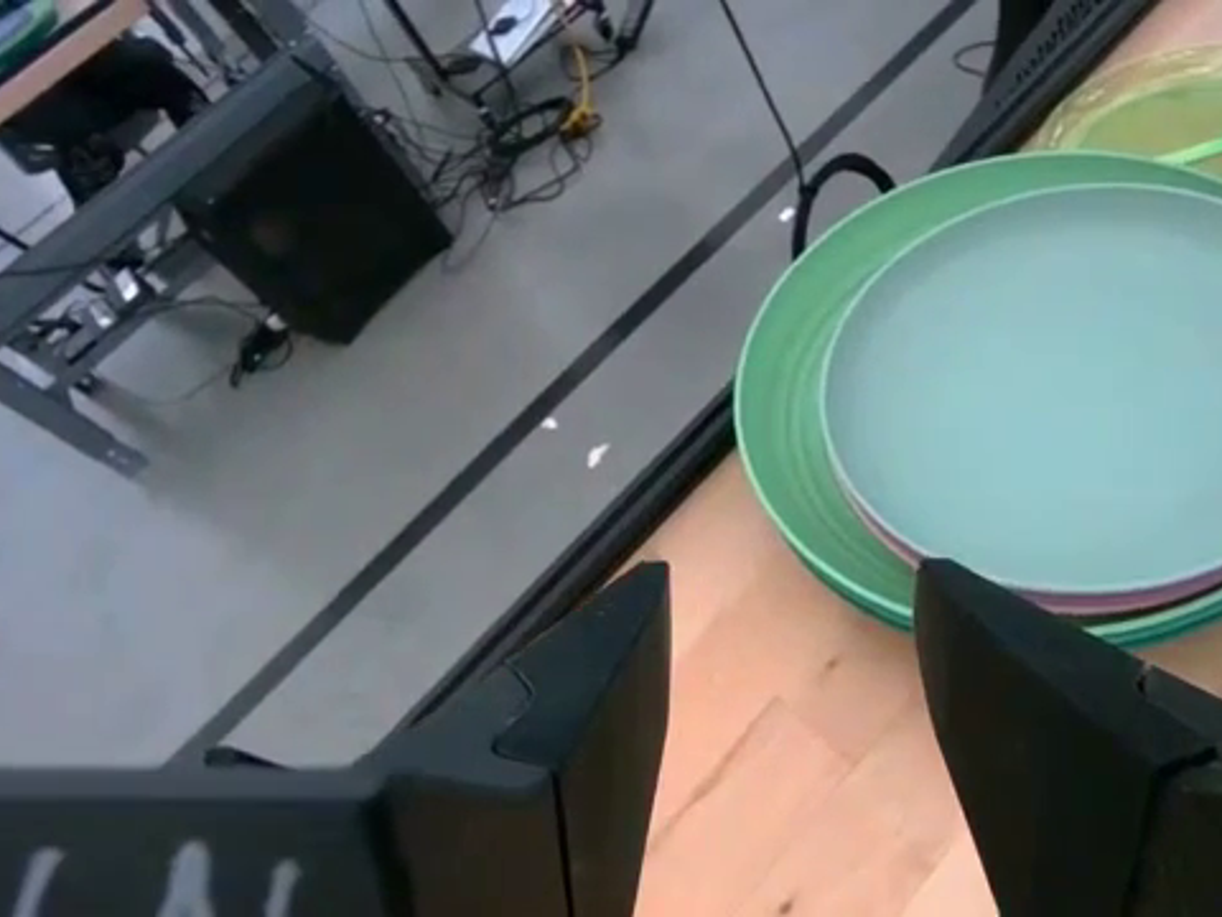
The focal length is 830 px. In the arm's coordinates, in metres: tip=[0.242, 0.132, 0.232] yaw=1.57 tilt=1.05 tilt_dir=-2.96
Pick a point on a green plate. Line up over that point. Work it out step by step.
Green plate: at (849, 559)
Where the gripper would land: below the image
Offset right in the image: about -0.016 m
Offset up in the image: about 0.123 m
Image right, in the arm's axes = (cos(yaw), sin(yaw)) = (cos(1.57), sin(1.57)) = (0.001, 1.000)
Image up, in the arm's axes = (-sin(yaw), cos(yaw)) = (-1.000, 0.001)
Move = offset right * image right + offset up * image up = -0.016 * (0.001, 1.000) + 0.123 * (-1.000, 0.001) = (-0.123, -0.016) m
Target = tip + move = (0.242, 0.132) + (-0.123, -0.016) = (0.119, 0.116) m
Length of the move = sqrt((-0.123)^2 + (-0.016)^2) = 0.124 m
Lined up already (within 0.02 m)? 0.124 >= 0.02, so no
